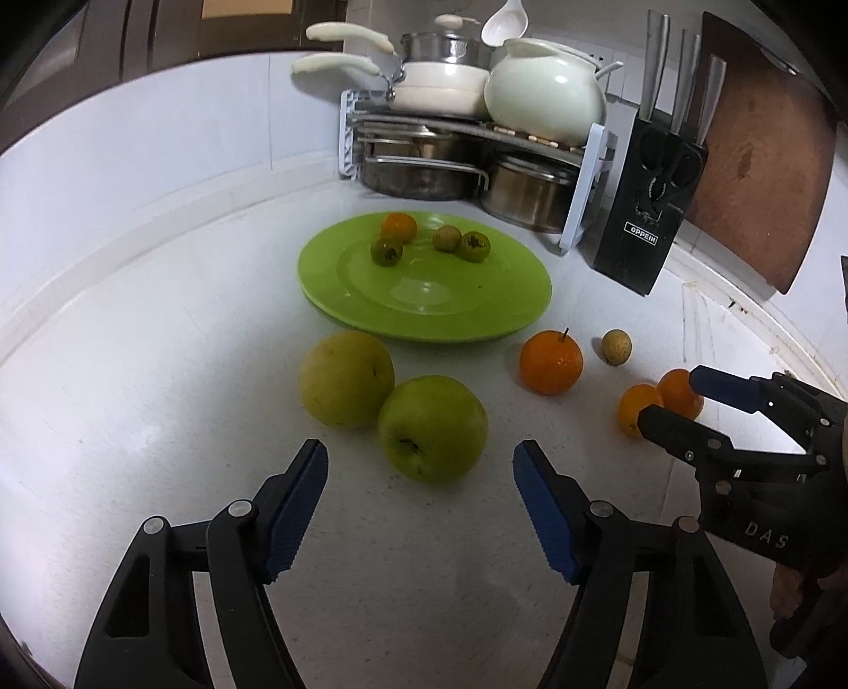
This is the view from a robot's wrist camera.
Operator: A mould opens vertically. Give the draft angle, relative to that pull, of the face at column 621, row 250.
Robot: 5°
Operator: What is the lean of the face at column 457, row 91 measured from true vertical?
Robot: 16°
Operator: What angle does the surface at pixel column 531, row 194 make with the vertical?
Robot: 5°
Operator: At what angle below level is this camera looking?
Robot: 42°
